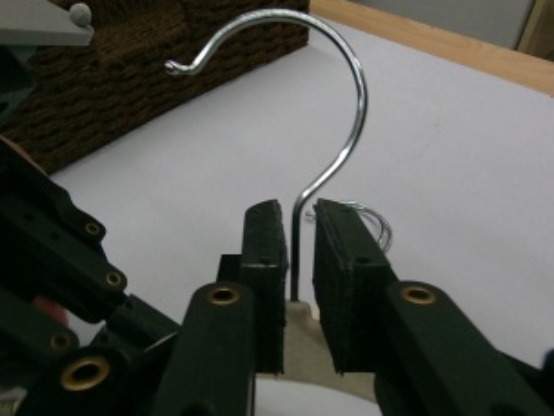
How much farther the point at <316, 120> is than the point at <86, 51> from the camera: 0.061 metres.
The range from the camera to the point at <306, 42> is 0.434 metres.
The camera's distance to the point at <464, 137> comes out to 0.314 metres.
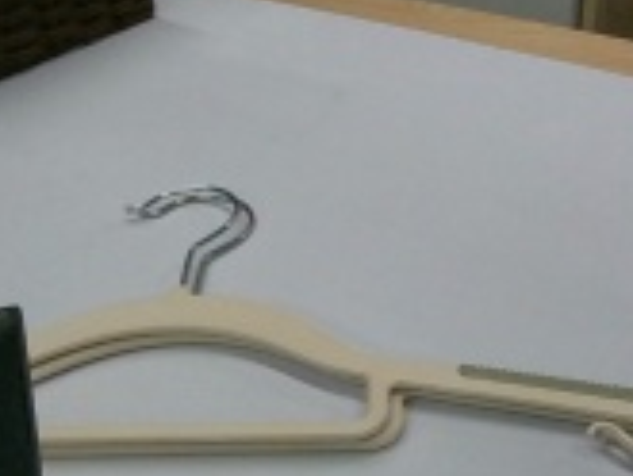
How much farther the point at <113, 1> is than the point at <473, 209> from the camera: 0.193 metres.
The range from the camera to the point at <209, 120> is 0.446 metres.
The camera's distance to the point at <351, 324> comes out to 0.300 metres.
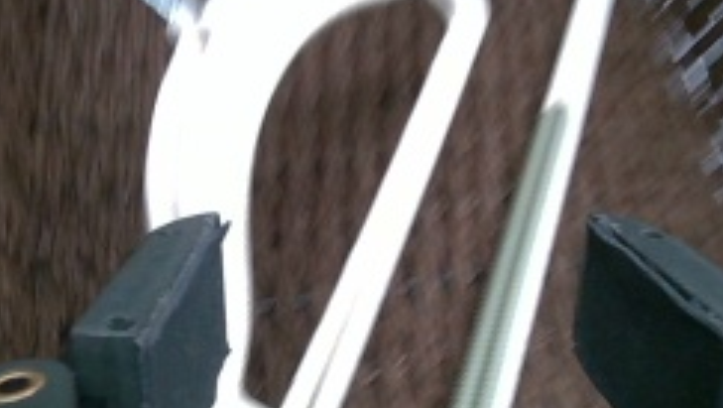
How much farther the point at <578, 239> is than the point at <138, 335> from the camera: 0.171 metres.
The range from the camera to the point at <269, 171> is 0.229 metres.
The camera's distance to the point at <132, 326> comes out to 0.068 metres.
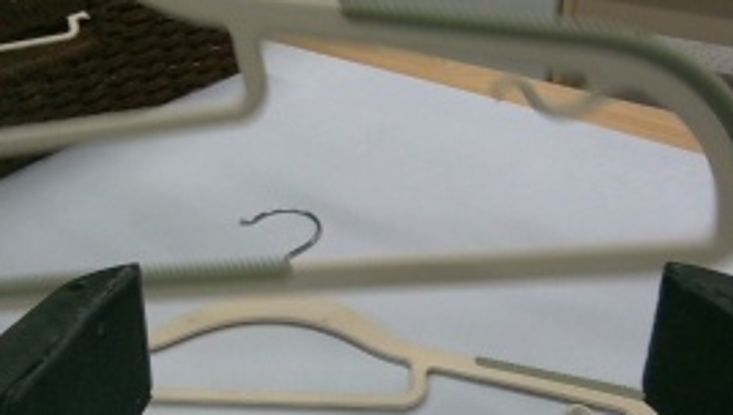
The range from the camera to the point at <233, 129> is 0.474 metres.
The camera's distance to the point at <160, 408> comes out to 0.254 metres.
